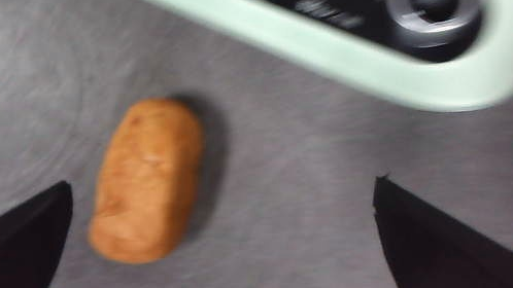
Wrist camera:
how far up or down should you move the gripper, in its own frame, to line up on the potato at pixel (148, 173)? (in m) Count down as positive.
0.062
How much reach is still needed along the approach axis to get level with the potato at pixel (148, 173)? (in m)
0.110
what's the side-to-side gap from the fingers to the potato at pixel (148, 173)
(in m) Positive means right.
-0.040
